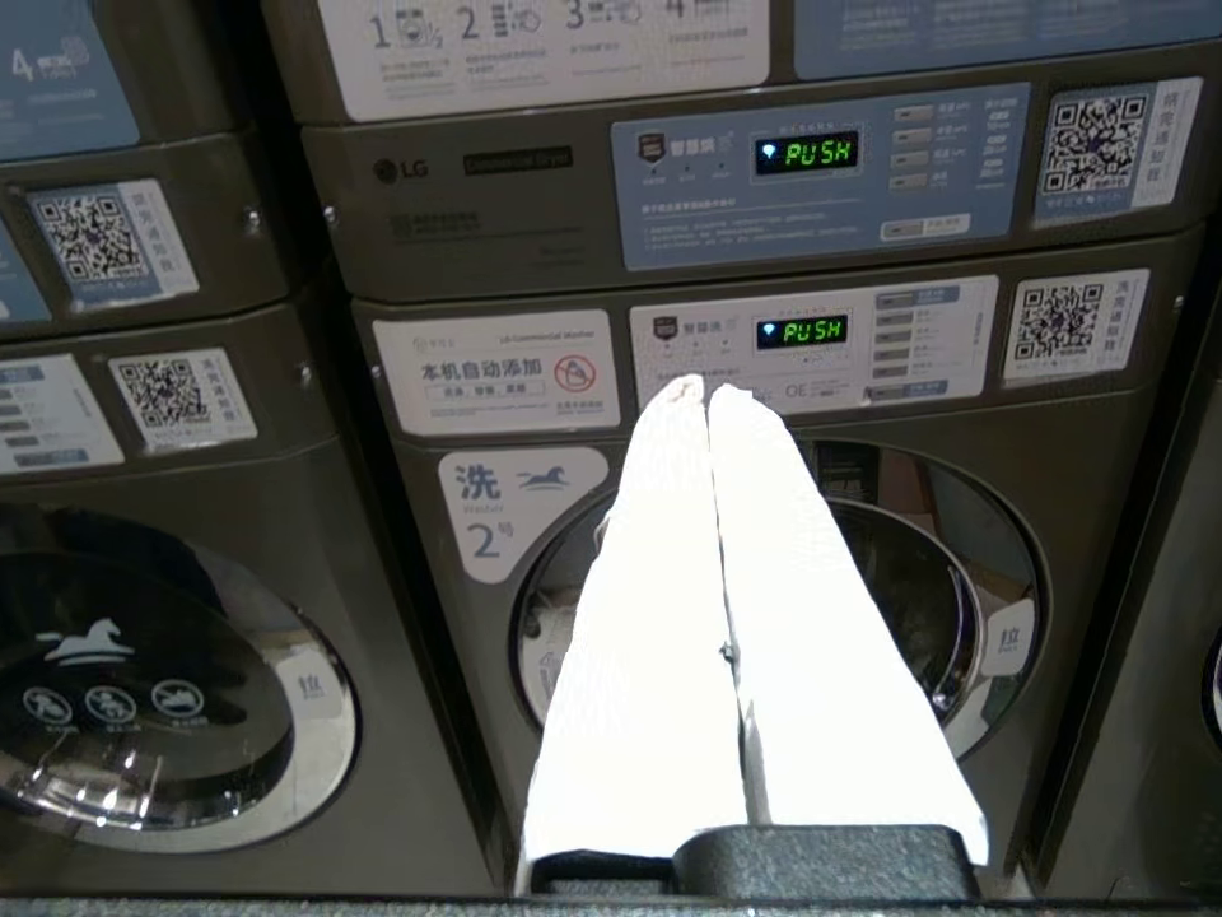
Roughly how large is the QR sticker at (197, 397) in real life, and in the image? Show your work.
Actual size: about 9.4 cm
Edges: (128, 406), (241, 393)
Size in pixels = sqrt((241 - 128)^2 + (406 - 393)^2) = 114 px
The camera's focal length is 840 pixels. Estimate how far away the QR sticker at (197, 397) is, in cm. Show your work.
Depth = focal length * actual size / size in pixels = 840 * 9.4 / 114 = 69.3 cm
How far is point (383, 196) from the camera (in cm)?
59.8
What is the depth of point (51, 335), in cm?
65.8
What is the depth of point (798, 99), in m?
0.553
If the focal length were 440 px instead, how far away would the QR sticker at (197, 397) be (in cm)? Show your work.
Depth = focal length * actual size / size in pixels = 440 * 9.4 / 114 = 36.3 cm
